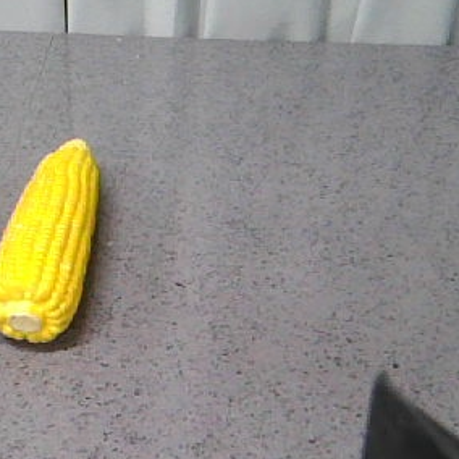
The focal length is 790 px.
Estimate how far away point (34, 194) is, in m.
0.465
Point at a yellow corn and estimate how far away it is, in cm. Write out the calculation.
Position in the image: (37, 270)
Edge pixels: (5, 231), (89, 247)
Size in the image = sqrt((89 - 5)**2 + (247 - 231)**2) = 86 px
True size ~ 4.7 cm
Depth = focal length * true size / size in the image = 790 * 4.7 / 86 = 43.2 cm
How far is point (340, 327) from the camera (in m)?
0.443
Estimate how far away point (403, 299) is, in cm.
46.1
